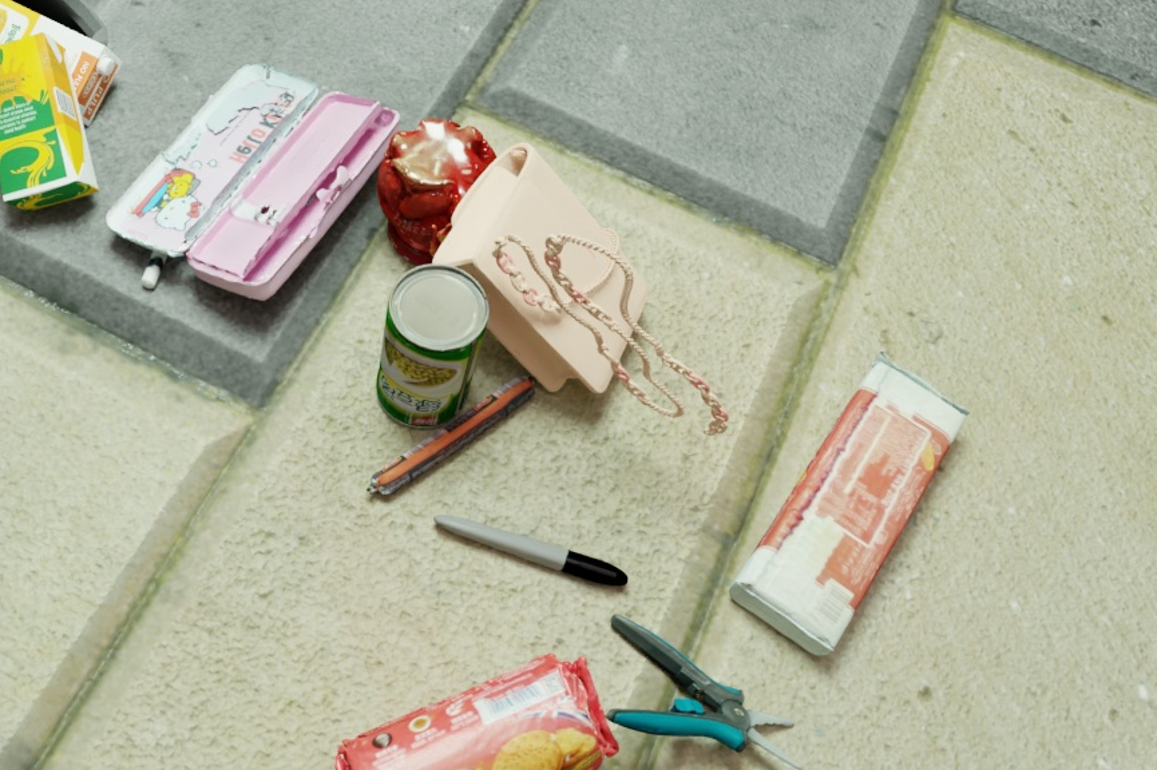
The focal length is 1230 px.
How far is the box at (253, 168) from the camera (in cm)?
93.1
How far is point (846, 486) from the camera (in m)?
0.846
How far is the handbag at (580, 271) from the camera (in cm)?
83.1
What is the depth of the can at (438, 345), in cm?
84.0
